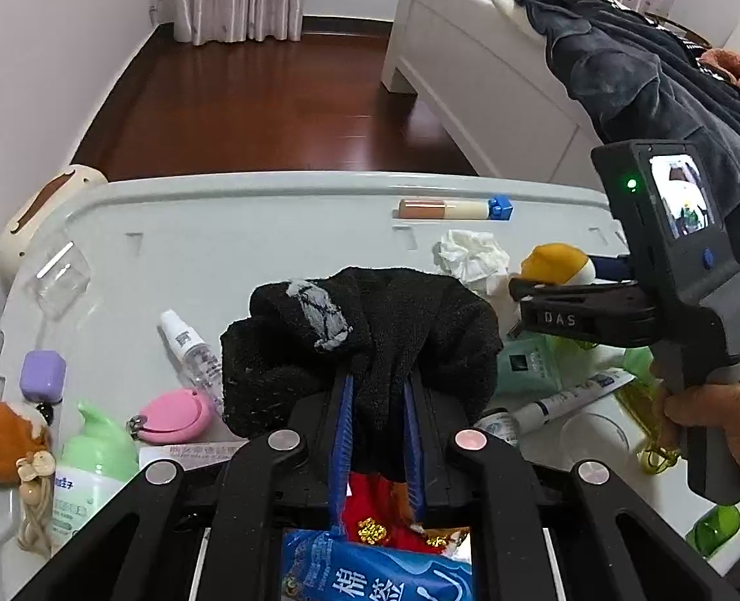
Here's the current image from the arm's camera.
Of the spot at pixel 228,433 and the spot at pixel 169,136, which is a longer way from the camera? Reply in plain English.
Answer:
When the spot at pixel 228,433 and the spot at pixel 169,136 are compared by camera distance, the farther is the spot at pixel 169,136.
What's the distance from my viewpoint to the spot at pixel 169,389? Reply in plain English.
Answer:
The spot at pixel 169,389 is at a depth of 21.6 centimetres.
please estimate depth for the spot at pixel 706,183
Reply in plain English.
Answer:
In camera coordinates, the spot at pixel 706,183 has a depth of 16.0 centimetres.
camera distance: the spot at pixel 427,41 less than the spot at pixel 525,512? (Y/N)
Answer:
N
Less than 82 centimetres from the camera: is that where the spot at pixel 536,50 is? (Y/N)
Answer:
Y
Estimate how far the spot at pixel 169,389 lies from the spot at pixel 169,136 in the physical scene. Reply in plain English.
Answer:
Between the spot at pixel 169,136 and the spot at pixel 169,389, the distance is 104.9 centimetres.
